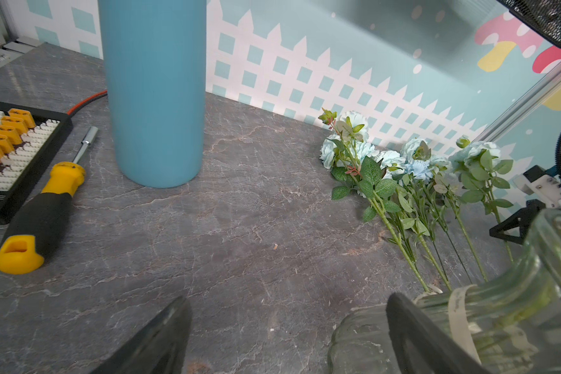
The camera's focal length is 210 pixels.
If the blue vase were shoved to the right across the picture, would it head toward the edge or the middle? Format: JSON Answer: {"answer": "the middle"}
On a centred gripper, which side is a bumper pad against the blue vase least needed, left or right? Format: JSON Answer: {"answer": "right"}
